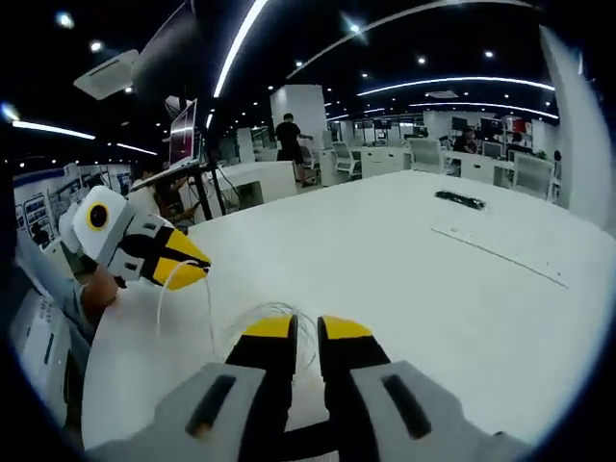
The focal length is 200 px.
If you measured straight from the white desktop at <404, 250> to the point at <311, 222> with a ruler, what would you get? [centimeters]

About 20.9 centimeters.

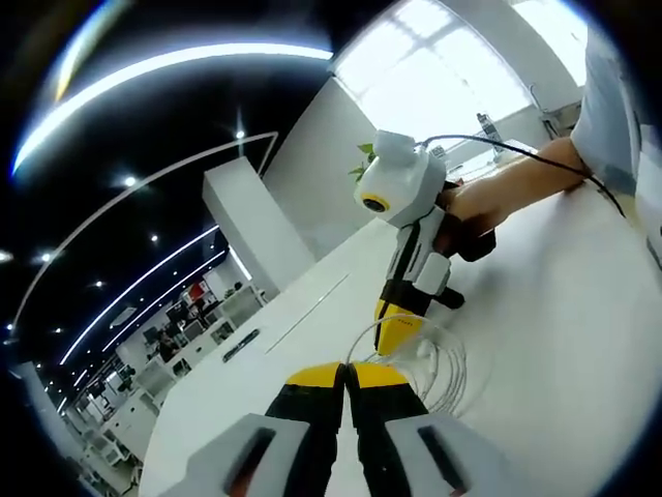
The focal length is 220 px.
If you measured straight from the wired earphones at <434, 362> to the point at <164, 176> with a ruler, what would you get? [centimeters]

About 351.0 centimeters.

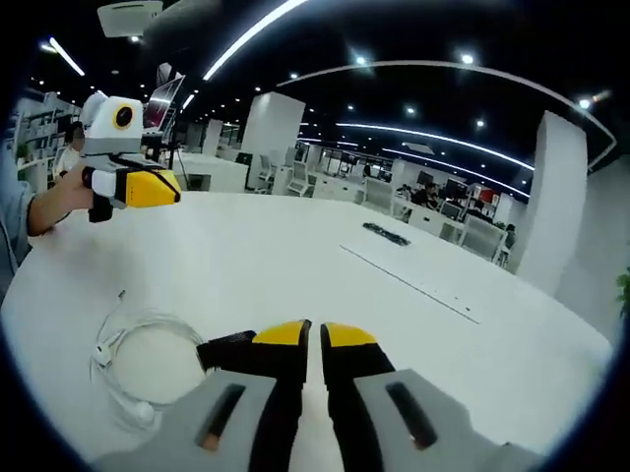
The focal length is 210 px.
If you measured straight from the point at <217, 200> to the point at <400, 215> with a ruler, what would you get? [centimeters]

About 231.7 centimeters.

